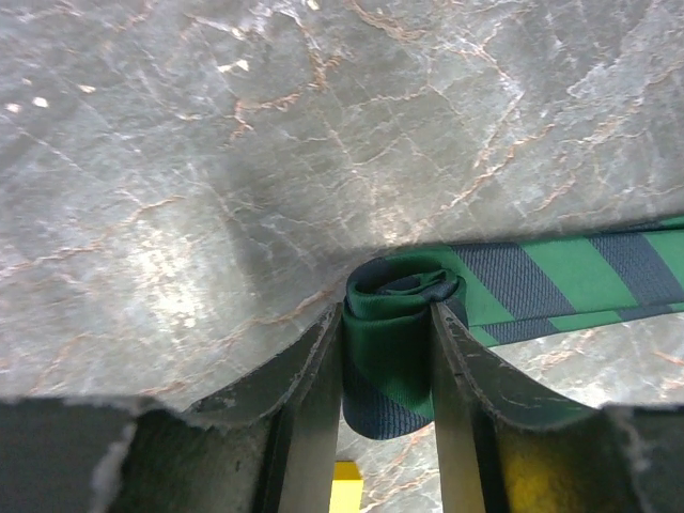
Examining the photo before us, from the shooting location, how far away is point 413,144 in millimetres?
171

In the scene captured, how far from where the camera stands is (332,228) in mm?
170

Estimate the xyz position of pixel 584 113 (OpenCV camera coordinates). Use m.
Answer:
(0.100, -0.059, 0.180)

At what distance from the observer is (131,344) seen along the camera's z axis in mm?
164

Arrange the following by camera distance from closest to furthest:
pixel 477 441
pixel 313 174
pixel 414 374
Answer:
1. pixel 477 441
2. pixel 414 374
3. pixel 313 174

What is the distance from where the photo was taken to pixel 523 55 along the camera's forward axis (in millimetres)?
172

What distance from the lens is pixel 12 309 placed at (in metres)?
0.157

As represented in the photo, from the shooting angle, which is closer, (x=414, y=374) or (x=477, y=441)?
(x=477, y=441)

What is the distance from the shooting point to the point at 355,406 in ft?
0.463

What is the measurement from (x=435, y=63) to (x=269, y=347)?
121mm

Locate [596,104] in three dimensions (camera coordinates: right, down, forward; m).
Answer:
(0.106, -0.063, 0.181)

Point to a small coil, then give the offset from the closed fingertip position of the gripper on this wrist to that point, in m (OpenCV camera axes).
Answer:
[390,369], offset (0.000, 0.015, -0.011)

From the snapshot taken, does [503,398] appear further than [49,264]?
No

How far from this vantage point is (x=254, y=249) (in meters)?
0.166

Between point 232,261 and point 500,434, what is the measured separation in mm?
128

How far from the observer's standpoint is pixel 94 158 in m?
0.154

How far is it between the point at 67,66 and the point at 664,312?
252mm

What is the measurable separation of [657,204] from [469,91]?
0.104 m
